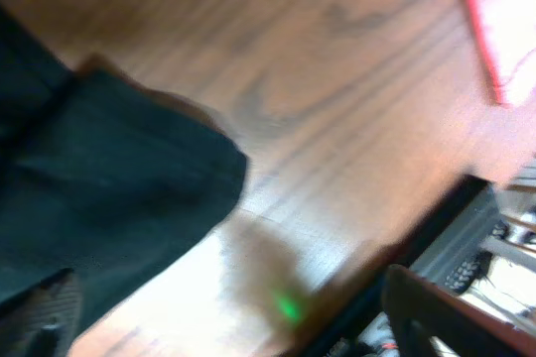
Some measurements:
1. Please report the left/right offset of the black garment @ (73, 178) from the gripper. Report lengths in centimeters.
left 6.6
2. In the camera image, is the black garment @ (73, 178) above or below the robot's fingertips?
above
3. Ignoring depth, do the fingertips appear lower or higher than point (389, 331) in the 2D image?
higher
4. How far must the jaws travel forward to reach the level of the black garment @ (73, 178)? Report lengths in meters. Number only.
0.051
